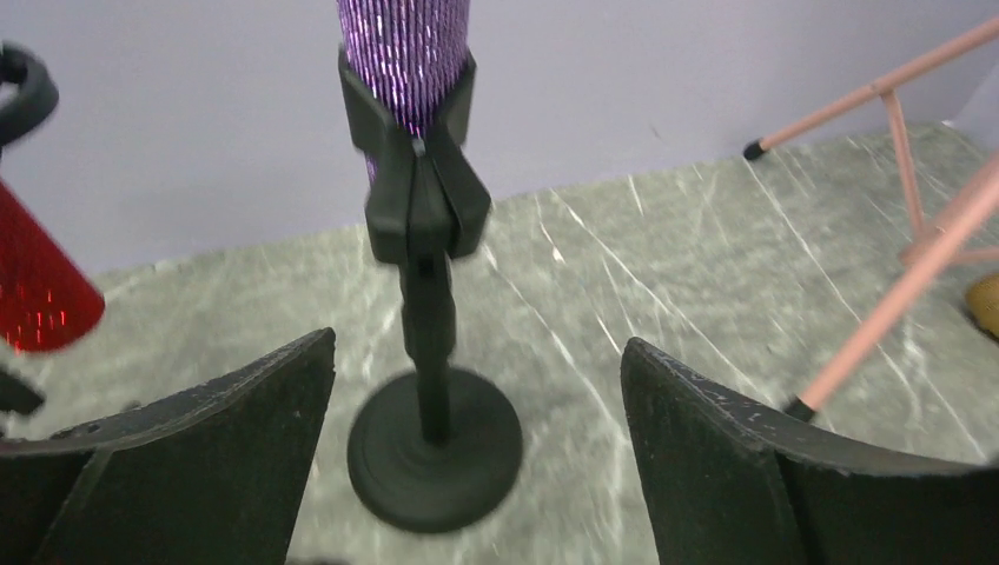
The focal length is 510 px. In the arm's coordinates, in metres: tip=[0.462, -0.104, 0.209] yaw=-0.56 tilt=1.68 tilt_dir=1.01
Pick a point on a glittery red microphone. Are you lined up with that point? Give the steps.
Glittery red microphone: at (35, 283)
Where the gripper would land, going straight down: (469, 559)
Error right in the picture ≈ -0.178 m
Error up in the picture ≈ 0.049 m
Picture right, in the arm's axes = (cos(yaw), sin(yaw)) = (cos(-0.56), sin(-0.56)) = (0.847, -0.531)
Picture up, in the arm's axes = (-sin(yaw), cos(yaw)) = (0.531, 0.847)
Move = error right × picture right + error up × picture up = -0.178 × (0.847, -0.531) + 0.049 × (0.531, 0.847) = (-0.125, 0.136) m
New position = tip + move = (0.462, -0.104) + (-0.125, 0.136) = (0.337, 0.032) m
Length of the move = √((-0.125)² + 0.136²) = 0.185 m
Lined up (within 0.02 m)? 0.185 ≥ 0.02, so no
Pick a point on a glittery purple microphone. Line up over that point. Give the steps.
Glittery purple microphone: at (404, 47)
Where the gripper would land, going straight down: (469, 559)
Error right in the picture ≈ -0.027 m
Error up in the picture ≈ 0.067 m
Picture right, in the arm's axes = (cos(yaw), sin(yaw)) = (cos(-0.56), sin(-0.56)) = (0.847, -0.531)
Picture up, in the arm's axes = (-sin(yaw), cos(yaw)) = (0.531, 0.847)
Move = error right × picture right + error up × picture up = -0.027 × (0.847, -0.531) + 0.067 × (0.531, 0.847) = (0.013, 0.071) m
New position = tip + move = (0.462, -0.104) + (0.013, 0.071) = (0.475, -0.033) m
Length of the move = √(0.013² + 0.071²) = 0.072 m
Lined up to begin with (within 0.02 m)? 0.072 ≥ 0.02, so no
